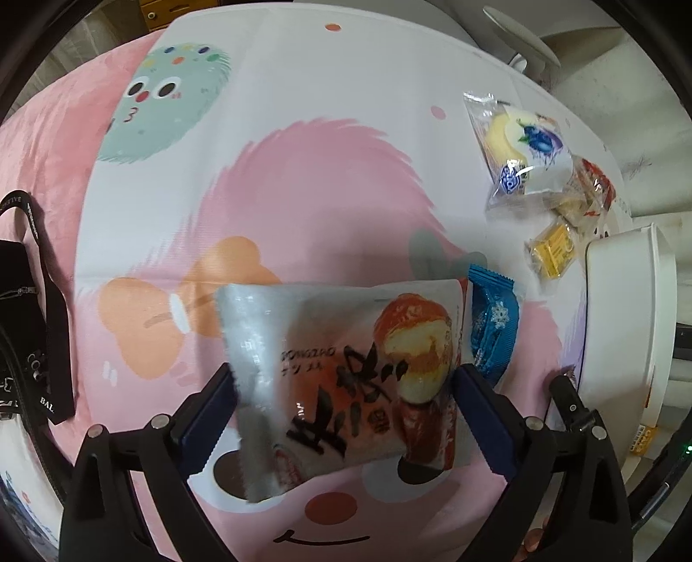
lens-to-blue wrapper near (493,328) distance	12.6 centimetres
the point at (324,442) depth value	8.4 centimetres
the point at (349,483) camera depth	13.3 centimetres
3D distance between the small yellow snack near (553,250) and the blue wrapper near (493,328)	8.4 centimetres
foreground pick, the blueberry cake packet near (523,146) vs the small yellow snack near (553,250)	The blueberry cake packet
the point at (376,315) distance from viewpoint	9.6 centimetres
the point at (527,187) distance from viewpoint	12.5 centimetres
